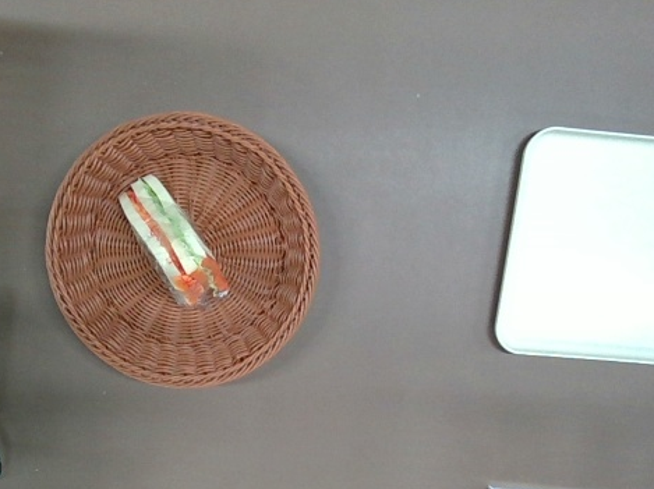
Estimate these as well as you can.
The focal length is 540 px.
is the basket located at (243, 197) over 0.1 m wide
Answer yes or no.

Yes

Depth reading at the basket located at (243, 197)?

0.609 m

